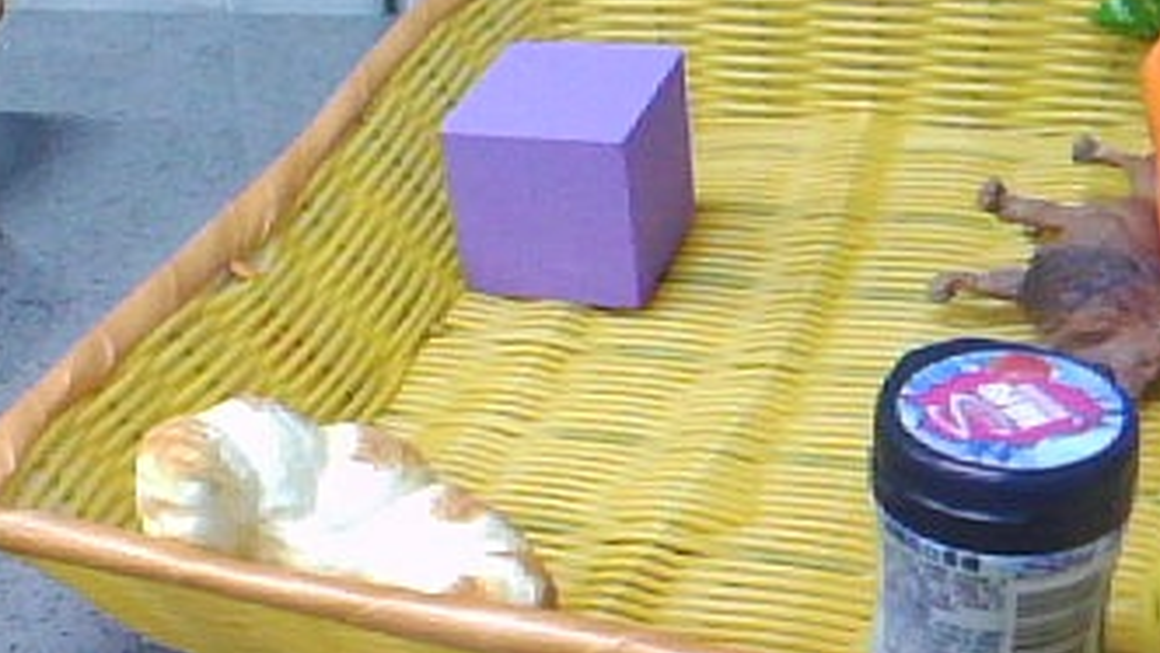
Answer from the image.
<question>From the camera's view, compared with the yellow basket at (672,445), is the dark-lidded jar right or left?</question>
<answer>right</answer>
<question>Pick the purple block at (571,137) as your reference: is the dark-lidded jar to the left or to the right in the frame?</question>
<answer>right</answer>
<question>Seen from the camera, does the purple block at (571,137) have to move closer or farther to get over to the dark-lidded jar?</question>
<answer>closer</answer>
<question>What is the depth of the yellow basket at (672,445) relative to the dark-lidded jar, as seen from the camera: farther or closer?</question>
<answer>farther</answer>
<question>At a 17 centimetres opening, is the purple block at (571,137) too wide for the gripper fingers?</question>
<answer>no</answer>
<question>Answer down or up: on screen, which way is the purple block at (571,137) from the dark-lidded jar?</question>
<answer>up</answer>
